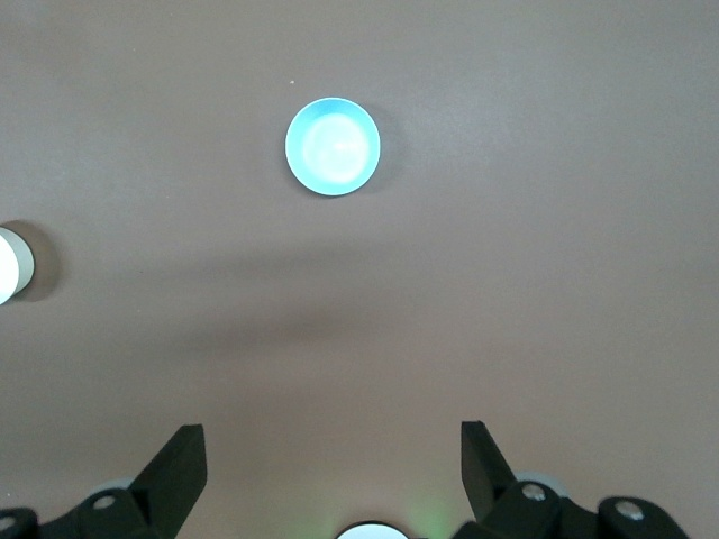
How far apart are the blue bowl at (333,147) and the white bowl at (11,265) in real space, point to point? 45.6 cm
How far apart are pixel (580,33) and pixel (465,318) in real space, point to point? 40.5 cm
How far apart are pixel (305,99) and pixel (693,391) in real space, point to point? 71.2 cm
How far apart are pixel (488,227) and pixel (443,224) in real space, point to point? 6.3 cm
Estimate the camera's range to the blue bowl at (333,147). 58.7 cm
What distance separates the white bowl at (11,265) from the camera? 57.2 cm
